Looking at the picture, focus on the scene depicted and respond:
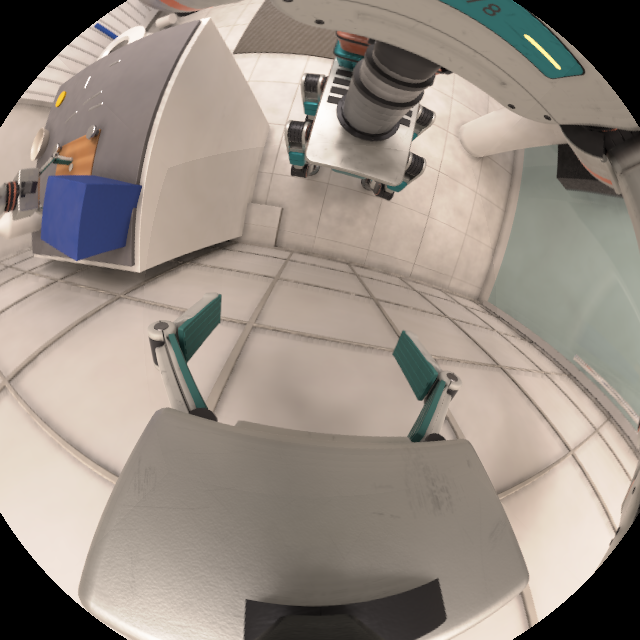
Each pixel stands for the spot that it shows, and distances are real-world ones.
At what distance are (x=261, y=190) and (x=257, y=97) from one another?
600mm

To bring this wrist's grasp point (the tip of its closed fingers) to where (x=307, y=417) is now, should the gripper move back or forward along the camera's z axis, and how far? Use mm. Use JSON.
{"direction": "forward", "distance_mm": 53}

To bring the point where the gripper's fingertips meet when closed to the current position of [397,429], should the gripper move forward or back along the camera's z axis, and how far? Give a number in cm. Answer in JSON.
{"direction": "forward", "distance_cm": 5.8}

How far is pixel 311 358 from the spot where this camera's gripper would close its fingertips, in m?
0.163

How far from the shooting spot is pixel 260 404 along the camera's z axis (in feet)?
0.739

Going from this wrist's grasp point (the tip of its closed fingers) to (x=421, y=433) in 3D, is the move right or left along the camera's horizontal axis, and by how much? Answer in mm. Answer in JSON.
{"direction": "right", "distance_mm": 48}

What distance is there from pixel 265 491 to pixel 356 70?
0.611m

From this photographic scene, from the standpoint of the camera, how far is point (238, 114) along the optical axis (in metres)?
0.511

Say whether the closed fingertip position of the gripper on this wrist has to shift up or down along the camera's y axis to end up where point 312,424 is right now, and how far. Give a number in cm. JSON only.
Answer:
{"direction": "down", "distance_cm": 10.4}

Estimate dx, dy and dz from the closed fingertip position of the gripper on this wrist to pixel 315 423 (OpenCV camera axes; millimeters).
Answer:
(1, 104, 47)

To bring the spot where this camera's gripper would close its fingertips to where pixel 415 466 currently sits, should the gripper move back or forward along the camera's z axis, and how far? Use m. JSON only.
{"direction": "back", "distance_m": 0.127}

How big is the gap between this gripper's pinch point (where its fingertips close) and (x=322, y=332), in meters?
0.237

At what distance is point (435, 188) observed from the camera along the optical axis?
102.5 centimetres

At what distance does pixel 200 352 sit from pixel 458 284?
1504 millimetres

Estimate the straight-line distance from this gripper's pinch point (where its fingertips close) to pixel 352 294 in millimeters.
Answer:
508

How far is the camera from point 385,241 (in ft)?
3.834

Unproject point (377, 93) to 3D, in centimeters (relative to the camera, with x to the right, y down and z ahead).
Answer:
(11.7, -46.1, 28.0)

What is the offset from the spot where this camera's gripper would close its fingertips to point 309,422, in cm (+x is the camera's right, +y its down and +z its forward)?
(-0.5, 10.3, 4.7)

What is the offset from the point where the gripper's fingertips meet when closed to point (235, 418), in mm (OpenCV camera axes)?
(-78, 94, 27)

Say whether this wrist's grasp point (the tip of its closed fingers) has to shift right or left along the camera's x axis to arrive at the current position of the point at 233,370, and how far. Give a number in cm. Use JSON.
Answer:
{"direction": "left", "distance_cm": 10.2}
